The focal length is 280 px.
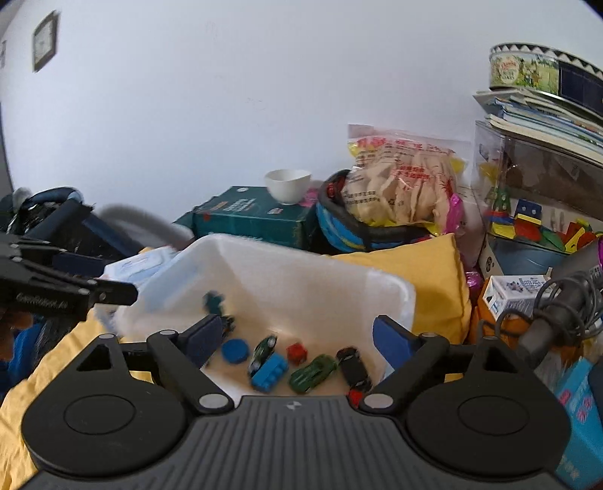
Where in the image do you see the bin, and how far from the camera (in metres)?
(392, 287), 0.276 metres

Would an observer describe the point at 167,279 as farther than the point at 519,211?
No

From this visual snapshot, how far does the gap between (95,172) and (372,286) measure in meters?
1.180

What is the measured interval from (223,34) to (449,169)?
24.83 inches

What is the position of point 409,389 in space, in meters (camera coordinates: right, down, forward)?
(0.027, 0.034, 0.061)

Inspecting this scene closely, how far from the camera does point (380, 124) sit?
0.569 meters

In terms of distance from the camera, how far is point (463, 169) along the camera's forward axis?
0.550m

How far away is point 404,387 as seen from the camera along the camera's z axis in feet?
0.204

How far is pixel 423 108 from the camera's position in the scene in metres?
0.518

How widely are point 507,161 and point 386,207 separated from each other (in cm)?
22.6

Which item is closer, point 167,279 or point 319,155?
point 167,279

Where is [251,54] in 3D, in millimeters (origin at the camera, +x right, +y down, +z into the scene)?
(-121, -490, 553)

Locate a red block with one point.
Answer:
(297, 352)

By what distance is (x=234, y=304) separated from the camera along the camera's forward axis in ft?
1.307

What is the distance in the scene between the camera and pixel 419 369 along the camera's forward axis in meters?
0.069

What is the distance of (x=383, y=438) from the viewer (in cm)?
4.5

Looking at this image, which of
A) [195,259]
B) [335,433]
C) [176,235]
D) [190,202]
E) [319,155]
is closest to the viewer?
[335,433]

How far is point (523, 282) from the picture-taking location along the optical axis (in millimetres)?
279

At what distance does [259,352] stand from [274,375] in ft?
0.127
